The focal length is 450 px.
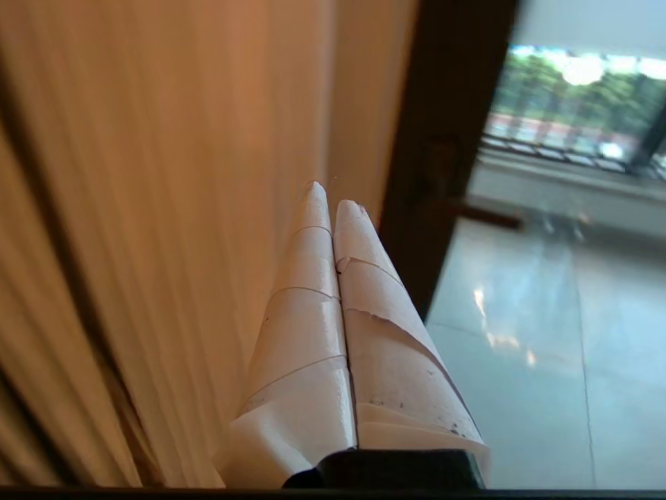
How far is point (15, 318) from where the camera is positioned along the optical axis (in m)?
0.639

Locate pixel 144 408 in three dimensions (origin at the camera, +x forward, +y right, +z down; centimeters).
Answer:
(95.9, -41.6, 35.0)

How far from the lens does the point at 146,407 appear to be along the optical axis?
0.955 meters

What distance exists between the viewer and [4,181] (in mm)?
492

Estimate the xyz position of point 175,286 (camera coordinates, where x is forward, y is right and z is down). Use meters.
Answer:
(0.662, -0.238, 0.055)

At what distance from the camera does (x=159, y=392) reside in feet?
2.981

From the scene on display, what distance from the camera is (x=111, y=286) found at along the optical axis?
0.666m

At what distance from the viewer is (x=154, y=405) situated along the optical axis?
94.3cm

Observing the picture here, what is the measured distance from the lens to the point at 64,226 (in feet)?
1.864

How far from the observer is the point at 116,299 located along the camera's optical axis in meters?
0.693

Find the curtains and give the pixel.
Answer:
(139, 208)
